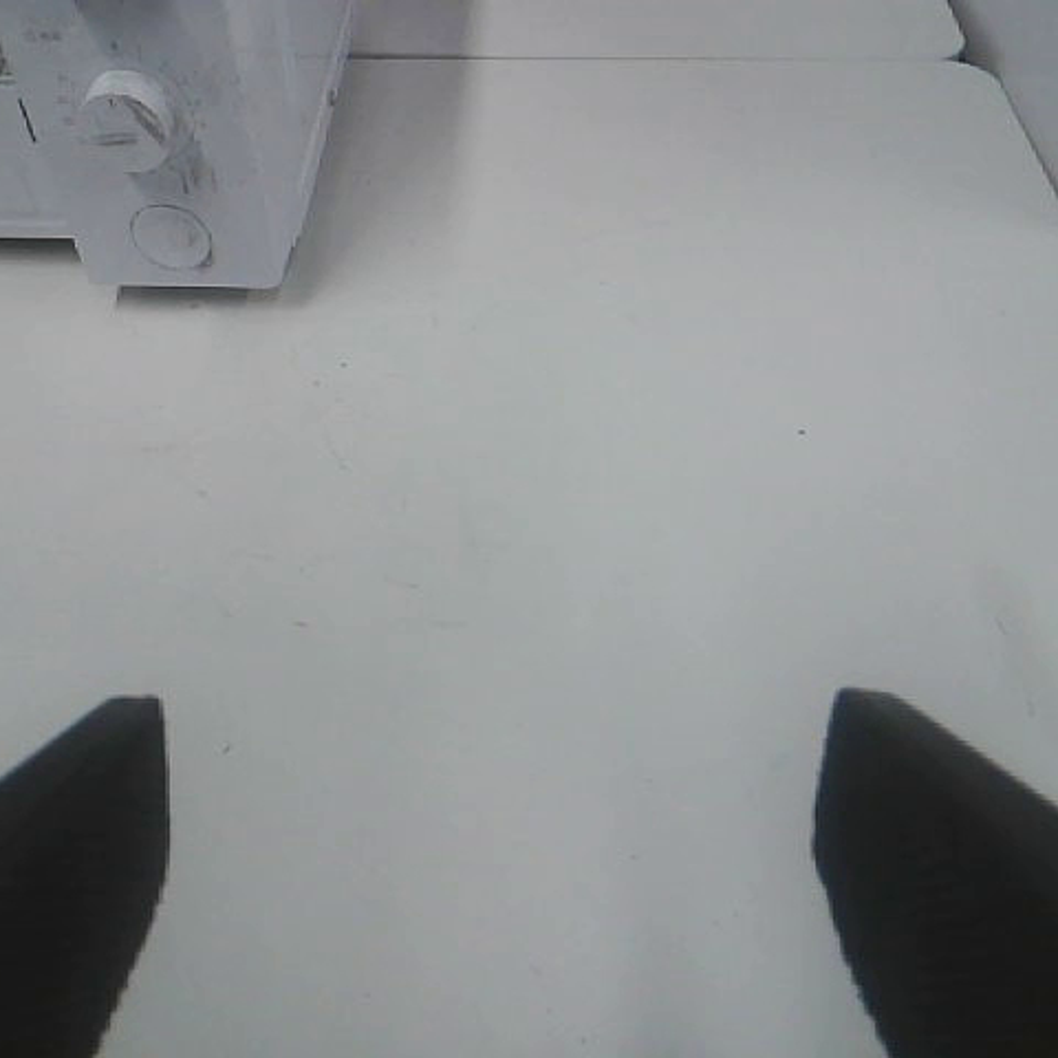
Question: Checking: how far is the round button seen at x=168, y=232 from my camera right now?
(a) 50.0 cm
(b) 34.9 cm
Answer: a

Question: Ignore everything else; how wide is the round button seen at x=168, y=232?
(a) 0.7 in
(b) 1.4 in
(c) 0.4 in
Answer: b

